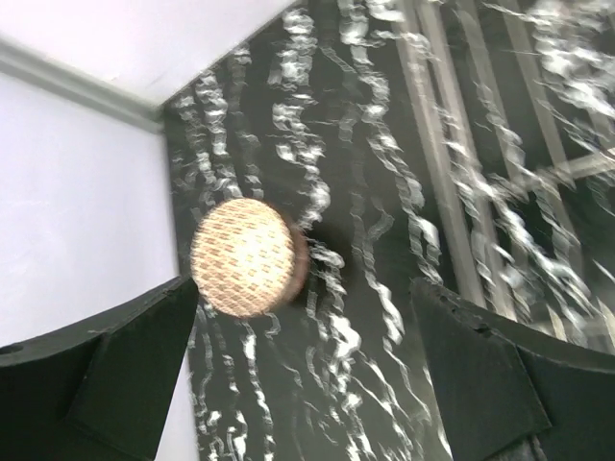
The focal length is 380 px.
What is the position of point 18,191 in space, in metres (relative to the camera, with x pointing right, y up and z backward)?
(-0.321, 0.047, -0.410)

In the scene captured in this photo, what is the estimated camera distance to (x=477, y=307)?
10.8 centimetres

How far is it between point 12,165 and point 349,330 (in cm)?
41.1

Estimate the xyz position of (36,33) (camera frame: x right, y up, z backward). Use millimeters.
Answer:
(-323, 238, -439)

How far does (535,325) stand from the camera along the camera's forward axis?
28.9 centimetres

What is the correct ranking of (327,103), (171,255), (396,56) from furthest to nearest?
(171,255) > (327,103) > (396,56)

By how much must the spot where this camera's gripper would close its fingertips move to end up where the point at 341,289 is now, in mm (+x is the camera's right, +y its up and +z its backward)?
(35, -37, -234)

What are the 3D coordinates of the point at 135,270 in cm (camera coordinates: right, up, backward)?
(-23.0, -4.8, -49.3)

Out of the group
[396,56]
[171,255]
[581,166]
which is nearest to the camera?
[581,166]

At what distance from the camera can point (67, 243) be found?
43.4cm

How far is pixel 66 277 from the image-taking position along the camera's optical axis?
0.421m

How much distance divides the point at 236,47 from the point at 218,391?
1.502 ft

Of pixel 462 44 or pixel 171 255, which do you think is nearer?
pixel 462 44

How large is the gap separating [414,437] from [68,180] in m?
0.480

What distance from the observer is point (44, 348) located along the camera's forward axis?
72 millimetres

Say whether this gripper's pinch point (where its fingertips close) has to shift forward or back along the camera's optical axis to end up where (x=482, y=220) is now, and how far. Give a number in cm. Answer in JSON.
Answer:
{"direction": "forward", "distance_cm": 17.1}

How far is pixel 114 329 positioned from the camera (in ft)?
0.285

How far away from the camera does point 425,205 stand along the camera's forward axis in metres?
0.348

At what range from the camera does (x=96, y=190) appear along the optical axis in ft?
1.597

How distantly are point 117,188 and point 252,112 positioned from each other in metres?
0.214

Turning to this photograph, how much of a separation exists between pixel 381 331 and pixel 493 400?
0.276 m

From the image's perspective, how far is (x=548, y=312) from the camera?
0.285m

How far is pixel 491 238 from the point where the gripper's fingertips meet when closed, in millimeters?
227

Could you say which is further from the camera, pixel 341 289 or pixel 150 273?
pixel 150 273

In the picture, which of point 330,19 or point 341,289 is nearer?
point 341,289

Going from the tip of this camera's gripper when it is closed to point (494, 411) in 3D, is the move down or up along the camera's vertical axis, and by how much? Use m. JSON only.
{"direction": "down", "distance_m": 0.021}

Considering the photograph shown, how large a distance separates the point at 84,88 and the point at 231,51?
0.679 ft
